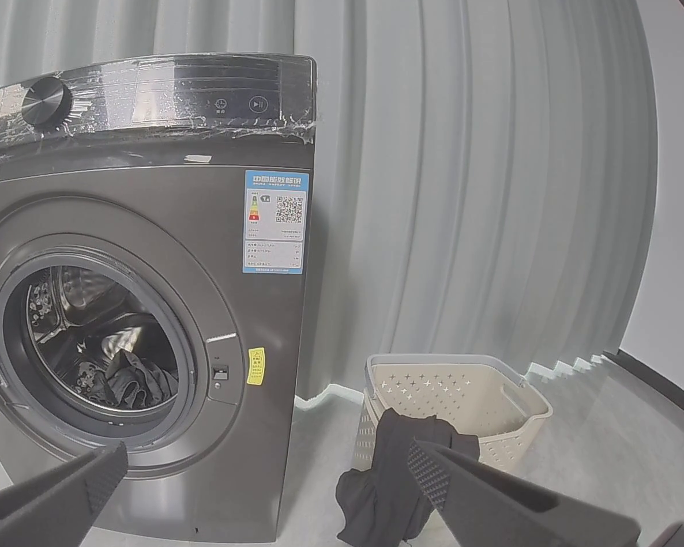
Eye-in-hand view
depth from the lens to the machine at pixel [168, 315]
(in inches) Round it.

12 inches

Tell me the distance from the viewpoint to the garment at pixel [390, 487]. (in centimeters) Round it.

46 centimeters

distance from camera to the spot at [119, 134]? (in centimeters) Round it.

24 centimeters

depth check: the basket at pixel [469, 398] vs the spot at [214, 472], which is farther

the basket at pixel [469, 398]

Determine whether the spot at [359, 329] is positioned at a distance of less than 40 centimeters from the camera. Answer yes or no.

no

